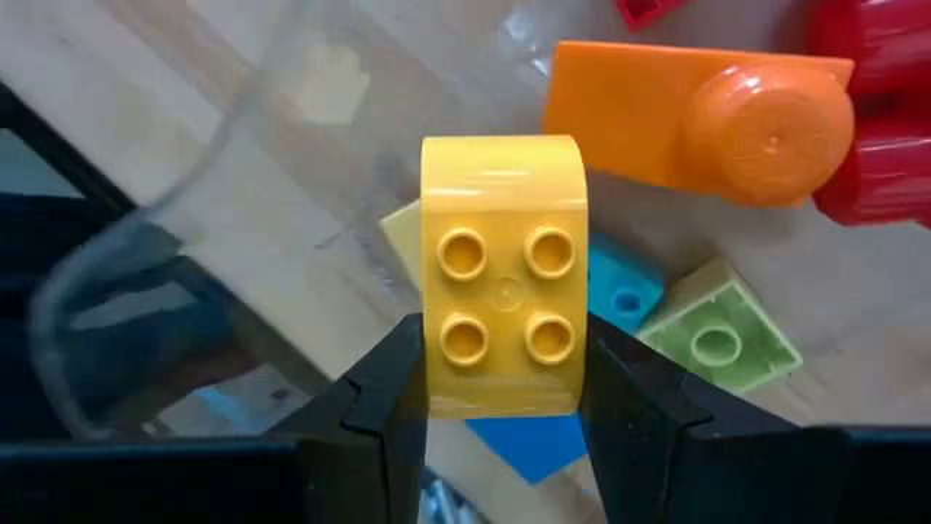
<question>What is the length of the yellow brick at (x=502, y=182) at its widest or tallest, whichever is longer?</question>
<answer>approx. 57 mm</answer>
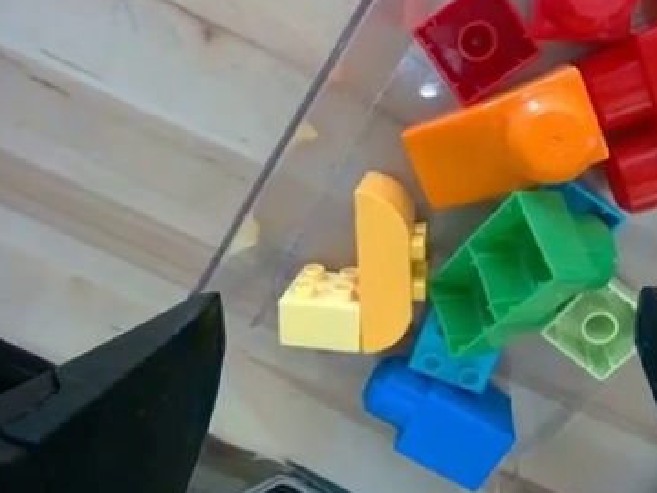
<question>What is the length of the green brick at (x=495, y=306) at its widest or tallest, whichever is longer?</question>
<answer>approx. 66 mm</answer>
